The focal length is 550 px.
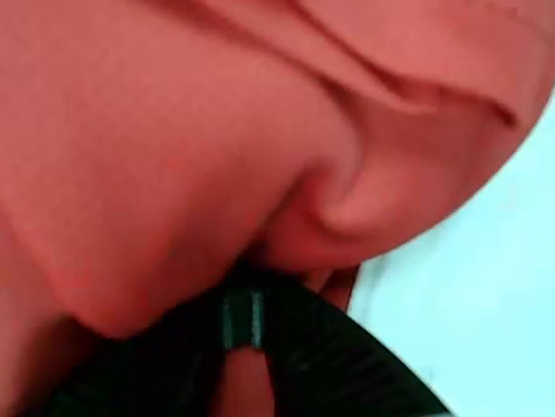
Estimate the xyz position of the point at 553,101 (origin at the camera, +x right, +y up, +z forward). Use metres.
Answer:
(0.067, 0.026, 0.136)

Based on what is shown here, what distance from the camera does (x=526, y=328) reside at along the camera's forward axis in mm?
144

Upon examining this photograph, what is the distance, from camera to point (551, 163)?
0.14 m

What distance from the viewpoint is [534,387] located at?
14.7 cm

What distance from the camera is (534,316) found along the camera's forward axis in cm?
14.3

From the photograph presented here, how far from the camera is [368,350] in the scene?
9.9 centimetres

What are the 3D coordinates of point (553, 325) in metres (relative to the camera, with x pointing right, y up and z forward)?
(0.070, -0.030, 0.144)

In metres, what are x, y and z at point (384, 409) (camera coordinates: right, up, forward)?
(0.016, -0.030, 0.085)

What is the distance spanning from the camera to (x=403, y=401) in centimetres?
8.7

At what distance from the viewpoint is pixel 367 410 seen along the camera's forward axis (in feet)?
0.28

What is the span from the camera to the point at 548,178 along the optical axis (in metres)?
0.14

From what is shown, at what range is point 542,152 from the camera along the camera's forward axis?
13.7 cm
